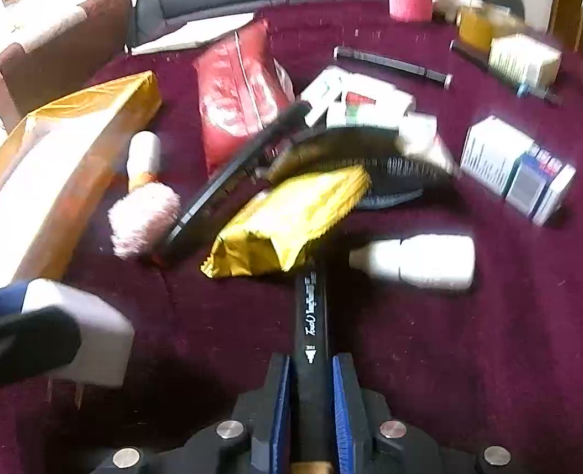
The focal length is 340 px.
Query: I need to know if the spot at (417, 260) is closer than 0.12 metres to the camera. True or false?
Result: False.
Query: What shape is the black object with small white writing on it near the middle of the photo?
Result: Long and thin, like a stick
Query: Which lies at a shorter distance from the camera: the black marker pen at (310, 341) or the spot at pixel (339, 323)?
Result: The black marker pen at (310, 341).
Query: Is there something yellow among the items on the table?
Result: Yes, there is a yellow item near the middle of the pile.
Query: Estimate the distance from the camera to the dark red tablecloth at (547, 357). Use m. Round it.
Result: 0.14 metres.
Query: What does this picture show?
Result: A close view of a cluttered table with a dark purplish-red cover, holding a yellow item, dark pen-like sticks, a red packet and several white objects, with dark gripper parts at the edge.
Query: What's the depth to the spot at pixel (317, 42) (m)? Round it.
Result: 0.44 metres.
